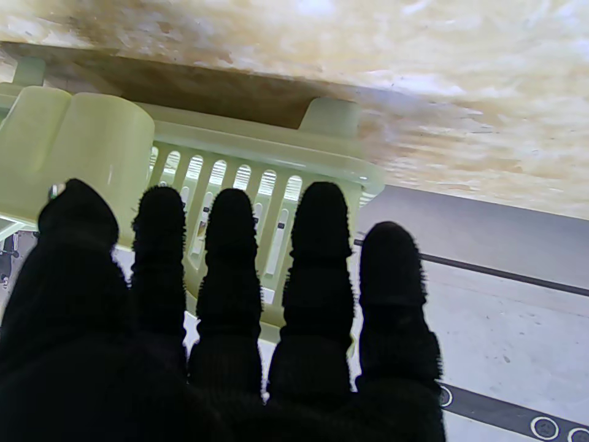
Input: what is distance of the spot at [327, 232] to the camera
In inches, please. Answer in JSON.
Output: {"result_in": 4.2}
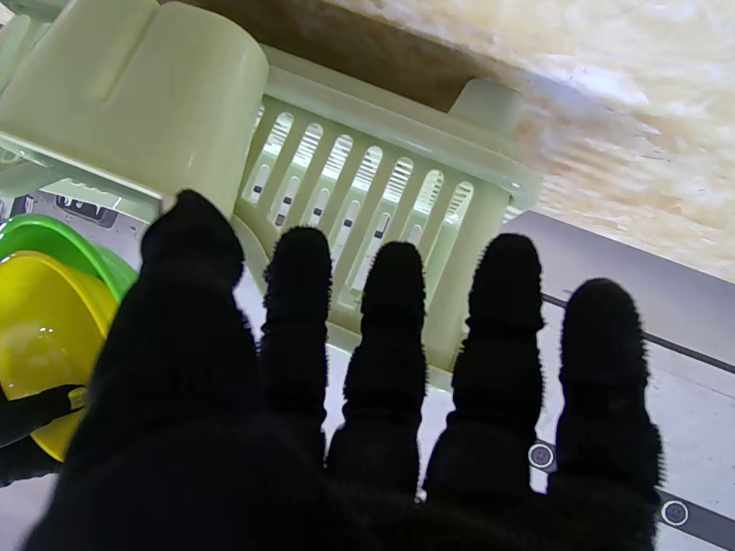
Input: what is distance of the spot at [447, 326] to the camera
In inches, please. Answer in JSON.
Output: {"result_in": 10.2}
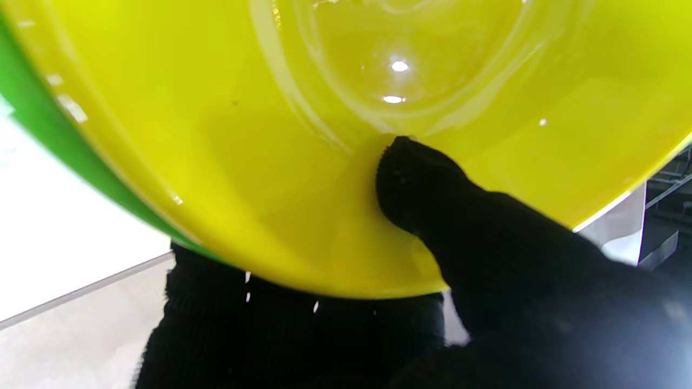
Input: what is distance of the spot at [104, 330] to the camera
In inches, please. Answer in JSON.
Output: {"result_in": 12.4}
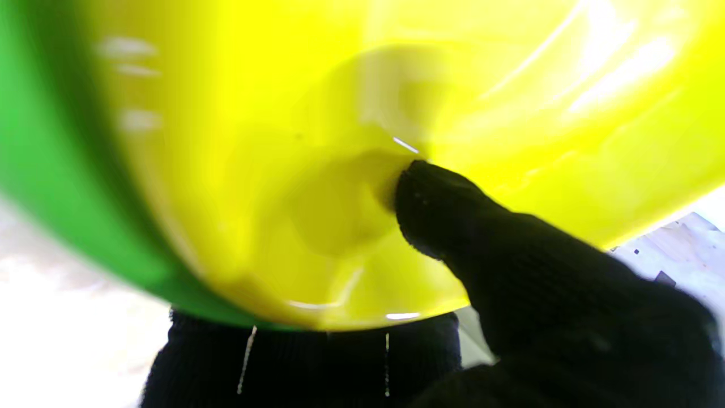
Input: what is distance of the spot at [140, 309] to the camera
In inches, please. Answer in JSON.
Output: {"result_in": 4.7}
